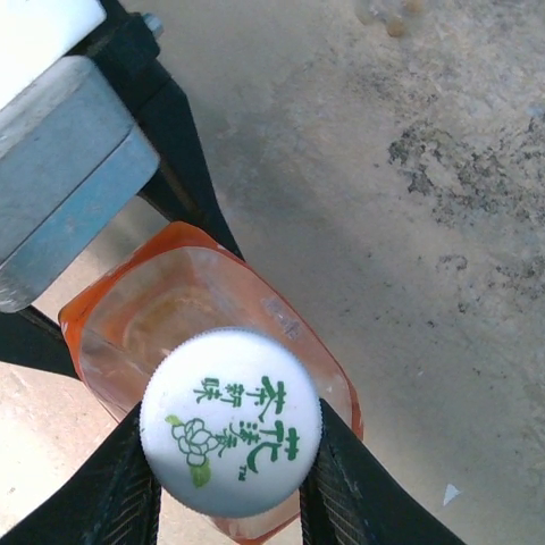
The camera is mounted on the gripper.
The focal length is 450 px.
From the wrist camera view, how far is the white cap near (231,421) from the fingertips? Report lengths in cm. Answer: The white cap near (231,421) is 2.3 centimetres away.
